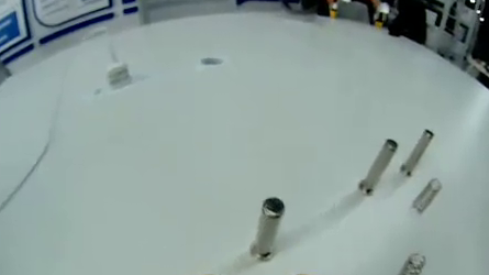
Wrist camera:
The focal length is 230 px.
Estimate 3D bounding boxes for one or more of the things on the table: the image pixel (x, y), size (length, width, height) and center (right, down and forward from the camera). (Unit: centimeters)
- metal cylinder: [273, 209], [1.2, 1.2, 5.8], [1.3, 5.8, 12.8] cm

